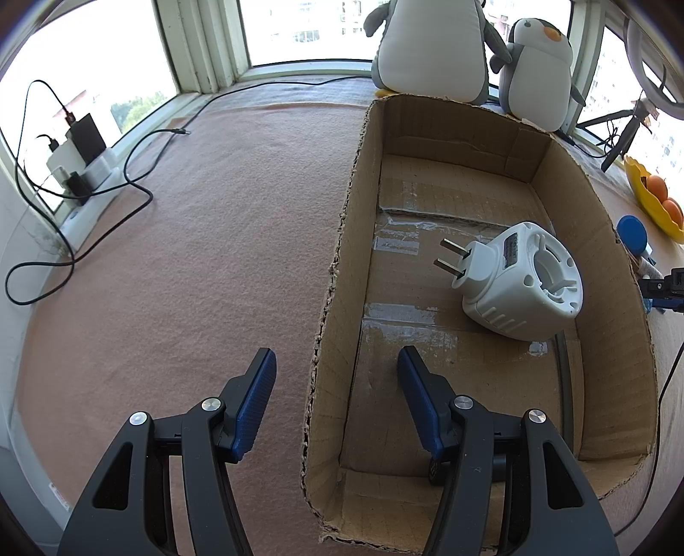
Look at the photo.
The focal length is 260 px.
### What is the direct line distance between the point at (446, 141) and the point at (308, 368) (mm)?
That's roughly 213 mm.

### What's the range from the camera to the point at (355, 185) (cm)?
I'd say 11.3 cm.

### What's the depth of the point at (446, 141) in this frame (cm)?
It's roughly 19.4 cm from the lens.

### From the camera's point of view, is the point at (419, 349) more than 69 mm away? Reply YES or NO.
YES

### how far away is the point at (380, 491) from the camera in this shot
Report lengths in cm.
It's roughly 9.0 cm from the lens.

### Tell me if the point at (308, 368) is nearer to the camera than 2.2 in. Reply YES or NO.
NO

